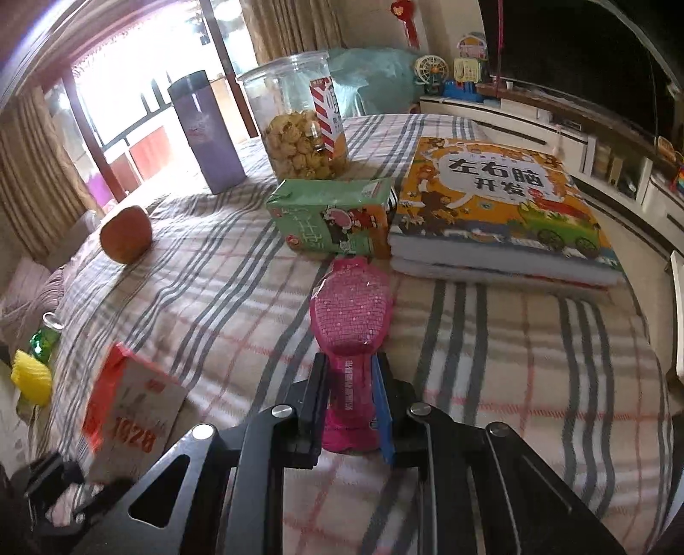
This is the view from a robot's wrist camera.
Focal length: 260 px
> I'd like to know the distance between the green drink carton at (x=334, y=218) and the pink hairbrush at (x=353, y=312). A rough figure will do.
3 inches
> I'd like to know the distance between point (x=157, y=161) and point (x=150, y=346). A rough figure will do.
128 inches
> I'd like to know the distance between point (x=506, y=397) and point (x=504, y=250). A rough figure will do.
3 inches
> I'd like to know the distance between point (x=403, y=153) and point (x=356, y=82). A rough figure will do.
59 inches
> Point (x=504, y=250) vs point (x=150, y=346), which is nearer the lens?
point (x=504, y=250)
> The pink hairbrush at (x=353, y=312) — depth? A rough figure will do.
5 inches
